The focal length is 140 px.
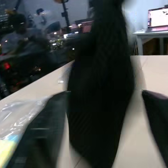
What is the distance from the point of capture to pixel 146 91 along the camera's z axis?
0.093 meters

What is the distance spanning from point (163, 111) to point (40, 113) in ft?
0.217

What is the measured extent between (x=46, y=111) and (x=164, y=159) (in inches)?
2.72

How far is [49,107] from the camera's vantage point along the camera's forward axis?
0.079m

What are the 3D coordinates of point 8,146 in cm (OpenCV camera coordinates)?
(-14.8, 12.3, 27.9)

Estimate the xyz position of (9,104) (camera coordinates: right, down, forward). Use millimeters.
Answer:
(-242, 67, 463)

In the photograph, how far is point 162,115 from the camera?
70 mm

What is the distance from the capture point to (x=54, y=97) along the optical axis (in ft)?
0.311

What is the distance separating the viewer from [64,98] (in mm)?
90

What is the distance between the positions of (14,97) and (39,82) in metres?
0.129

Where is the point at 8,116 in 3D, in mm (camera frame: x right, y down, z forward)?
(-210, 91, 395)

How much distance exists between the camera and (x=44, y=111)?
7.7 cm

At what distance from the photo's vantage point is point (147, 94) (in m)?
0.090

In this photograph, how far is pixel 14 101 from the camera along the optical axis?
474 millimetres
